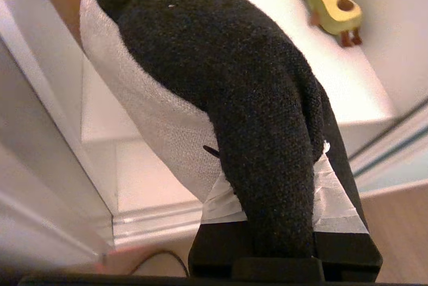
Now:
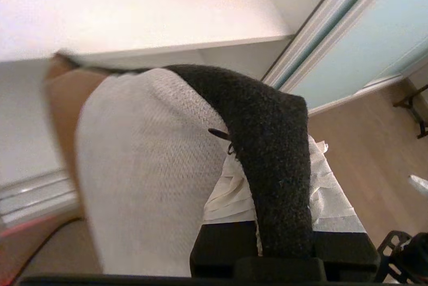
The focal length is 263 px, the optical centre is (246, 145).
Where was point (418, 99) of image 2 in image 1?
out of view
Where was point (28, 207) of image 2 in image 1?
[132, 233]
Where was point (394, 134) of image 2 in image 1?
out of view
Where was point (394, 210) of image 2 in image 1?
out of view
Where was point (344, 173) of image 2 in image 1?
out of view
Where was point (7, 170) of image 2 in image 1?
[125, 198]
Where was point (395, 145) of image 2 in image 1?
out of view
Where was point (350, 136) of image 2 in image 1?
out of view
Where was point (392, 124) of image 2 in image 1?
out of view
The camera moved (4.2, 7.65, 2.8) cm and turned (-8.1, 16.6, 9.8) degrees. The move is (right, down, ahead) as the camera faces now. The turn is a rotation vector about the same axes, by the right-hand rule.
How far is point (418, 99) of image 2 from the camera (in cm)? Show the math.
Same point in image 1: out of view, so can't triangulate
Estimated depth ≈ 200.3 cm
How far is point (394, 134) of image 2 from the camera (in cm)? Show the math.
Same point in image 1: out of view, so can't triangulate
Estimated depth ≈ 175.6 cm
